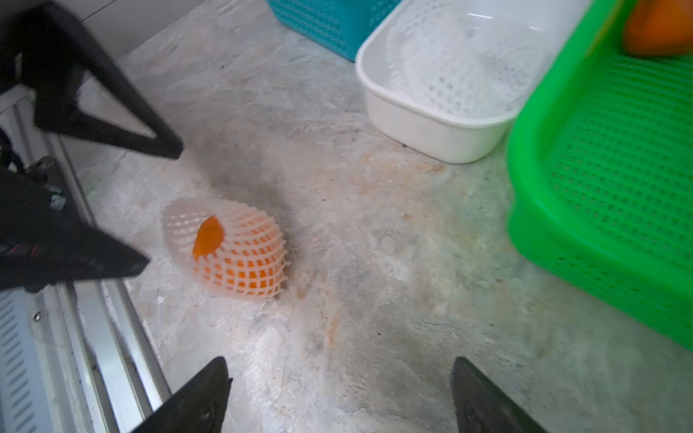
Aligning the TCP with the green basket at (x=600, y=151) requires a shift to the right.
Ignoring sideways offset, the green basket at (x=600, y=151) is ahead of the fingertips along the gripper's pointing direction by 177 millimetres.
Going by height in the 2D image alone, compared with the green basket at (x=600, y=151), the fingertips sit lower.
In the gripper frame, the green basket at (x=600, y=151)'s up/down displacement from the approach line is 47 millimetres up.
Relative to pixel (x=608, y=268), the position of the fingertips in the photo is lower.
